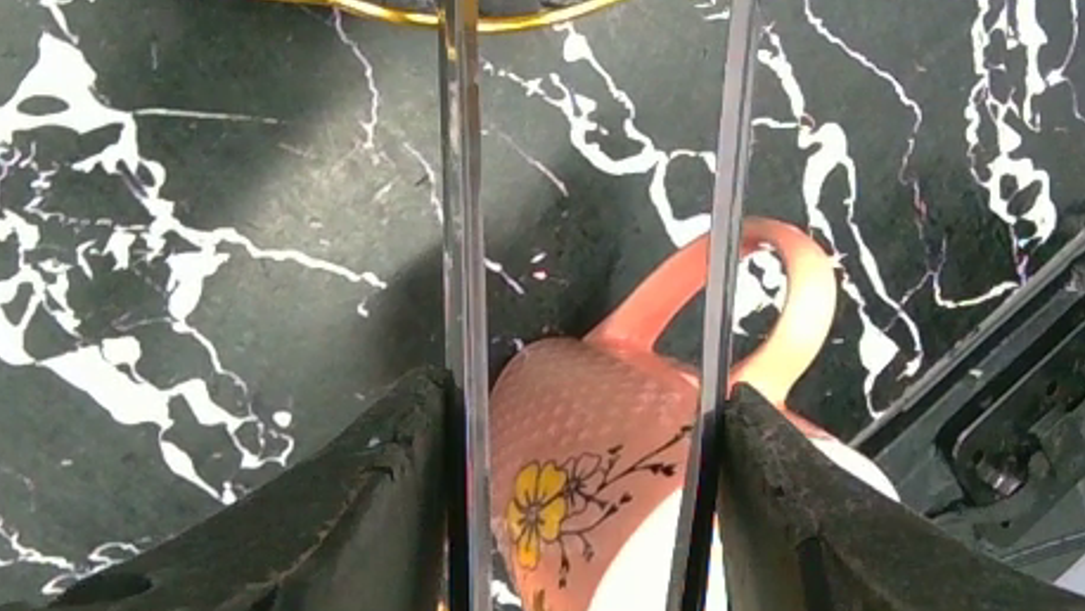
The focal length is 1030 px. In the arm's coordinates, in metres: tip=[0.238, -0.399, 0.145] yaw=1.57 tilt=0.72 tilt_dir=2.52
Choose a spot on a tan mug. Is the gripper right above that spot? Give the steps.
Tan mug: pixel (591, 396)
Where the gripper would land: (359, 208)
Error right in the picture ≈ 0.038 m
Error up in the picture ≈ -0.037 m
Picture right, in the arm's axes = (cos(yaw), sin(yaw)) = (cos(1.57), sin(1.57)) = (0.001, 1.000)
Picture up, in the arm's axes = (-sin(yaw), cos(yaw)) = (-1.000, 0.001)
Move = error right × picture right + error up × picture up = 0.038 × (0.001, 1.000) + (-0.037) × (-1.000, 0.001) = (0.037, 0.038) m
Target = tip + move = (0.238, -0.399) + (0.037, 0.038) = (0.275, -0.361) m
Distance to move = √(0.037² + 0.038²) = 0.053 m
Lined up (within 0.02 m)? 0.053 ≥ 0.02, so no
